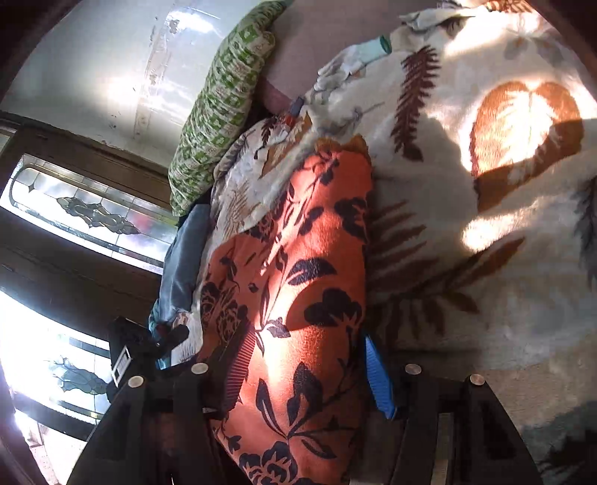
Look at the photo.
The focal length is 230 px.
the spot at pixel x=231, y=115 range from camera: 17.8 inches.
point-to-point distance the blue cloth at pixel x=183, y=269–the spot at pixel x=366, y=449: 21.9 inches.
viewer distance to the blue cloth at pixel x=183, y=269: 20.8 inches.
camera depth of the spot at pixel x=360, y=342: 4.4 inches.
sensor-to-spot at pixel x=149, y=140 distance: 37.6 inches.
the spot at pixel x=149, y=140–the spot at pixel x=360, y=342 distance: 56.8 inches.
